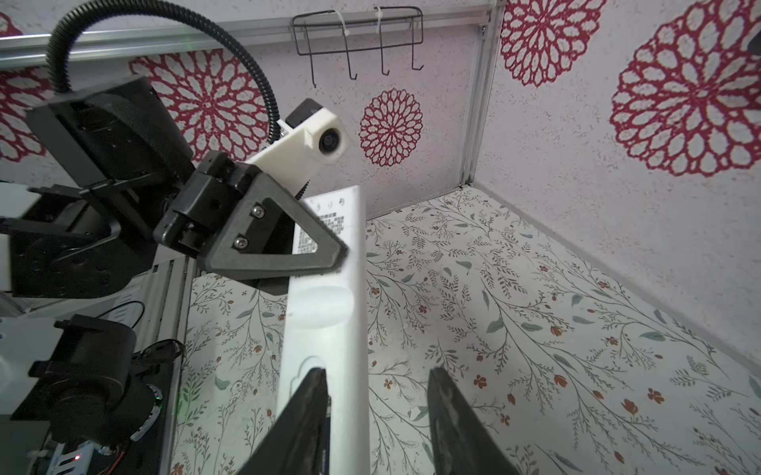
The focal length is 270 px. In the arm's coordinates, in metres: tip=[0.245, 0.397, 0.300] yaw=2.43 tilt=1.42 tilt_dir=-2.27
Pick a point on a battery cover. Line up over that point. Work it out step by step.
Battery cover: pixel (324, 312)
Where the gripper would land: below the picture
Offset right in the picture ≈ -0.030 m
Offset up in the picture ≈ 0.048 m
Picture right, in the arm's axes = (cos(yaw), sin(yaw)) = (cos(2.43), sin(2.43)) = (-0.757, 0.653)
Picture up, in the arm's axes = (-sin(yaw), cos(yaw)) = (-0.653, -0.757)
Move = offset right × picture right + offset up × picture up = -0.030 × (-0.757, 0.653) + 0.048 × (-0.653, -0.757) = (-0.009, -0.056) m
Goal = tip + move = (0.245, 0.397) + (-0.009, -0.056) = (0.236, 0.341) m
Length of the move = √((-0.009)² + (-0.056)²) = 0.057 m
Lined up to begin with (within 0.02 m)? 0.057 ≥ 0.02, so no
